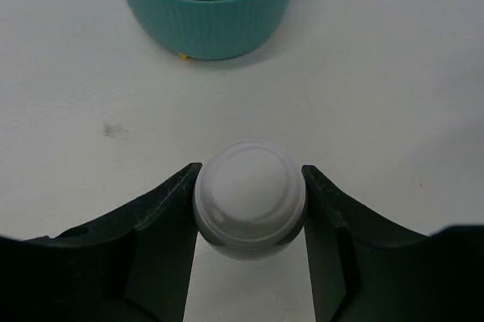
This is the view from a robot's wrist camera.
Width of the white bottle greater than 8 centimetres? no
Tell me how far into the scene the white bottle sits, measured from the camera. 11.1 centimetres
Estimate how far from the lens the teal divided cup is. 23.6 centimetres
